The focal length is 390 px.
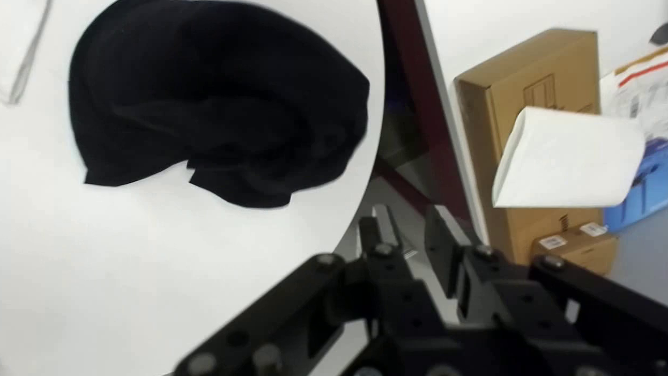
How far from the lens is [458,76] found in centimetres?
61.8

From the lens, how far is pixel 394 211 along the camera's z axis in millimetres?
1196

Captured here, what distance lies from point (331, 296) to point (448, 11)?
1.862 ft

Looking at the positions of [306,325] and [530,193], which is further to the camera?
[530,193]

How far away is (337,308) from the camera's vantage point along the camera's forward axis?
117mm

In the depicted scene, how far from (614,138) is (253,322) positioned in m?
0.756

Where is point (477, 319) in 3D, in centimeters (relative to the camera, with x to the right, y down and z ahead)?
(4.6, 4.2, 12.4)

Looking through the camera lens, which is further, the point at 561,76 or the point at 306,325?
the point at 561,76

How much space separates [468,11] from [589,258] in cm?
47.2

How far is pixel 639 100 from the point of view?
2.350ft

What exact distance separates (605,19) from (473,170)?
1.055ft

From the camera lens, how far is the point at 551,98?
593mm

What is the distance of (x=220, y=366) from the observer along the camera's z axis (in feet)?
0.261

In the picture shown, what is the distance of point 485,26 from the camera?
596 mm

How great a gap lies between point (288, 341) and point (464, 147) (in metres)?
0.649

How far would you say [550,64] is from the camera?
22.41 inches

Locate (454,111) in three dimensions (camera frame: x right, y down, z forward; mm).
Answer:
(199, -127, 650)

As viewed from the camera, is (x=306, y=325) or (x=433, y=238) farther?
(x=433, y=238)

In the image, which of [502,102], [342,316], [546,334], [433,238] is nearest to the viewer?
[546,334]

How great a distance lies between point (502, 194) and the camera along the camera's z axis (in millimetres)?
639

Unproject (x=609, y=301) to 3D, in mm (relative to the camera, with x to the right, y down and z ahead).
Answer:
(74, 30, 104)

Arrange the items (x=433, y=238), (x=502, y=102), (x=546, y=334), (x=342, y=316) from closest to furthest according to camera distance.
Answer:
(x=546, y=334) < (x=342, y=316) < (x=433, y=238) < (x=502, y=102)
